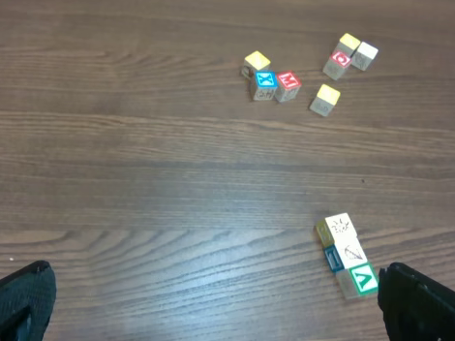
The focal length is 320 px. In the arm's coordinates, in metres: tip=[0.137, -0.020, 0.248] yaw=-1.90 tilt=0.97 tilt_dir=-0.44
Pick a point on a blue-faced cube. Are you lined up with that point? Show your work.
Blue-faced cube: at (263, 85)
Where the gripper would land, going straight down: (171, 321)
Offset right in the picture ≈ 0.109 m
Offset up in the picture ≈ 0.307 m
Picture right, in the arm's axes = (cos(yaw), sin(yaw)) = (cos(-1.90), sin(-1.90)) = (-0.323, -0.946)
Picture up, in the arm's axes = (-sin(yaw), cos(yaw)) = (0.946, -0.323)
Move = offset right × picture right + offset up × picture up = 0.109 × (-0.323, -0.946) + 0.307 × (0.946, -0.323) = (0.255, -0.202) m
Goal = tip + move = (0.137, -0.020) + (0.255, -0.202) = (0.392, -0.222) m
Length of the move = √(0.255² + (-0.202)²) = 0.325 m
Lined up (within 0.02 m)? 0.325 ≥ 0.02, so no
